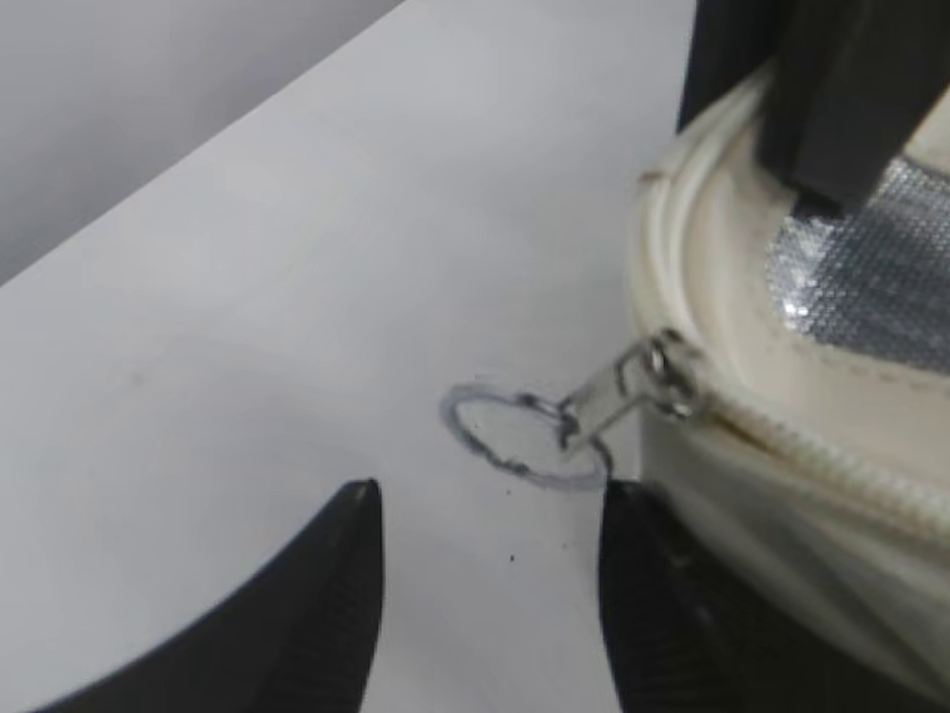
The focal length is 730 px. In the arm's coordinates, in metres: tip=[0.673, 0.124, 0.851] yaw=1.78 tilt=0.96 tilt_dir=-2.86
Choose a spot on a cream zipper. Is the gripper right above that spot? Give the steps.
Cream zipper: at (831, 464)
Going straight down, the gripper lands at: (519, 651)
Gap right in the image ~ 0.037 m
Gap up in the image ~ -0.008 m (measured parallel to the ground, though from here the point appears above the landing spot)
Image right, in the arm's axes = (cos(yaw), sin(yaw)) = (cos(1.78), sin(1.78)) = (-0.208, 0.978)
Image up, in the arm's axes = (-sin(yaw), cos(yaw)) = (-0.978, -0.208)
Move = gap right * image right + gap up * image up = 0.037 * (-0.208, 0.978) + (-0.008) * (-0.978, -0.208) = (0.000, 0.038) m
Target = tip + move = (0.673, 0.124) + (0.000, 0.038) = (0.673, 0.162) m
Length of the move = sqrt(0.000**2 + 0.038**2) = 0.038 m
Lined up (within 0.02 m)? 0.038 >= 0.02, so no
